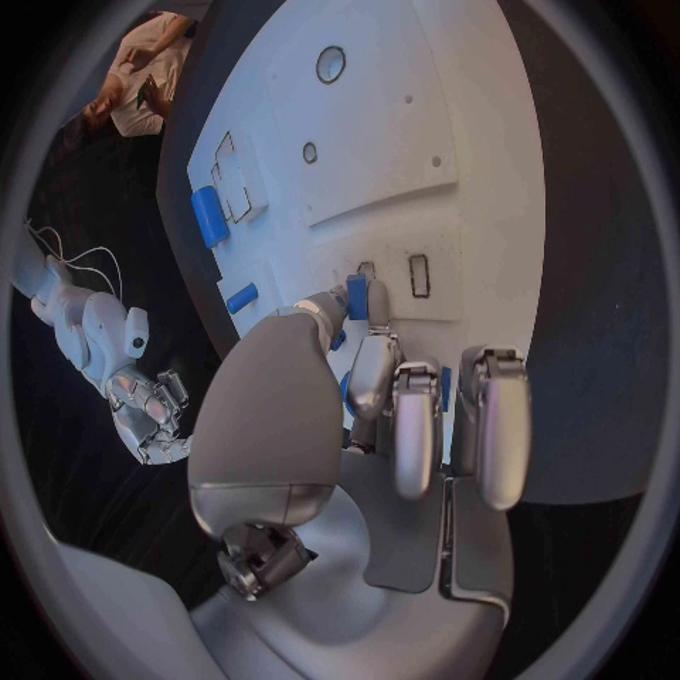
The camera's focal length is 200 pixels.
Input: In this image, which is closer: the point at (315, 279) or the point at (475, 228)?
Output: the point at (475, 228)
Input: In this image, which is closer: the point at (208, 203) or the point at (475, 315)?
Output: Looks like the point at (475, 315).
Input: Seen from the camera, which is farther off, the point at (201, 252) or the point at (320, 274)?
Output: The point at (201, 252) is deeper.
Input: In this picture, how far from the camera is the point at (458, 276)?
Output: The camera is 10.5 centimeters from the point at (458, 276).
